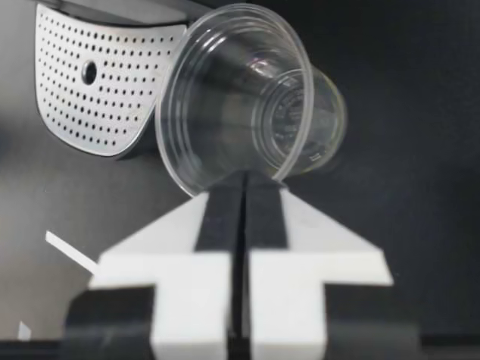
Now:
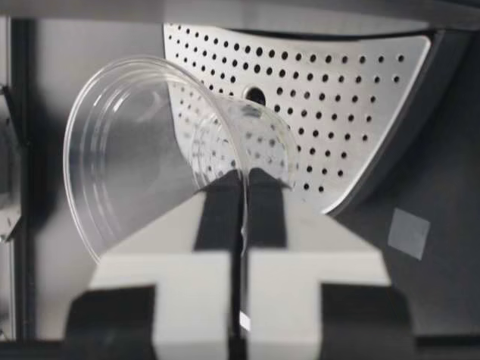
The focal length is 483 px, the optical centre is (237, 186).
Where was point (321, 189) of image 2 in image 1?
[124, 131]
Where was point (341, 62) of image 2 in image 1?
[140, 42]
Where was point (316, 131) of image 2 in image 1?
[125, 91]
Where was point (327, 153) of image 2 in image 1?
[130, 106]
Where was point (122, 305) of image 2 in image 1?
on the gripper
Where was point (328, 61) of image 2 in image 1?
[135, 42]
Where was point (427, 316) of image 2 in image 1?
hidden
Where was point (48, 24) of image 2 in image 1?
out of view
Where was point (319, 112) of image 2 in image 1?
[127, 78]
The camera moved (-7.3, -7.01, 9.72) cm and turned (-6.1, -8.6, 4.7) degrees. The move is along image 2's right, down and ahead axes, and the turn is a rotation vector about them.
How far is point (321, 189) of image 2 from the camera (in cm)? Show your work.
Match in image 1: (124, 131)
Lens distortion: small
With the camera's turn undone = (124, 131) rotated by (6.1, 8.6, -4.7) degrees = (191, 87)
Disparity in x = 191 - 321 = -130 px
Pixels from centre = 191 - 237 = -46 px
Depth = (focal length * move right - pixels from centre * move ahead) / disparity = (483 * (-7.3) - (-46) * 9.72) / (-130) = (-3525.9 - (-447.12)) / (-130) = -3078.78 / (-130) = 23.7 cm
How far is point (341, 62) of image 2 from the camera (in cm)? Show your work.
Match in image 1: (140, 42)
Lens distortion: small
With the camera's turn undone = (140, 42) rotated by (6.1, 8.6, -4.7) degrees = (198, -7)
Disparity in x = 198 - 341 = -143 px
Pixels from centre = 198 - 237 = -39 px
Depth = (focal length * move right - pixels from centre * move ahead) / disparity = (483 * (-7.3) - (-39) * 9.72) / (-143) = (-3525.9 - (-379.08)) / (-143) = -3146.82 / (-143) = 22.0 cm
